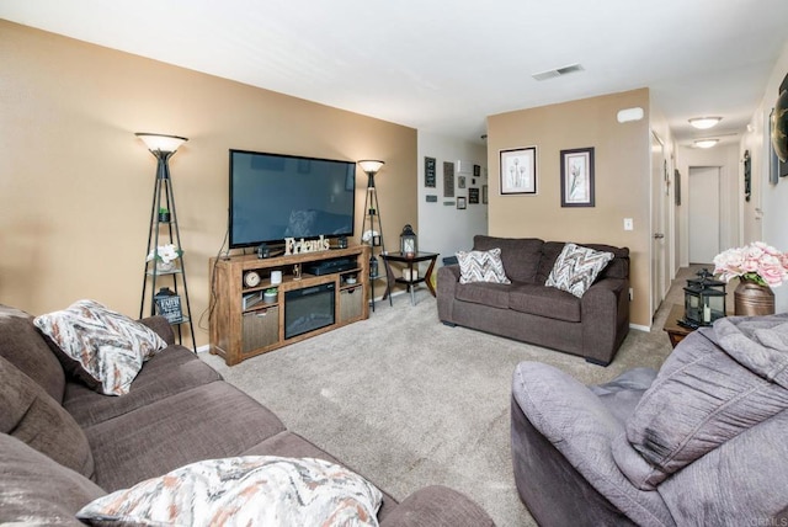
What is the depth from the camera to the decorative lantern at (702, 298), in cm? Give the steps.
Opposite edges: (704, 268), (704, 326)
True span across the line of sight ≈ 34.0 cm
Span in the image = 326 - 268 = 58 px
Focal length ≈ 380 px
Depth = focal length · true span / span in the image = 380 · 34.0 / 58 = 222.8 cm
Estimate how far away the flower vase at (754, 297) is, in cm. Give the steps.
Opposite edges: (733, 297), (774, 297)
True span across the line of sight ≈ 20.9 cm
Span in the image = 774 - 733 = 41 px
Depth = focal length · true span / span in the image = 380 · 20.9 / 41 = 193.7 cm
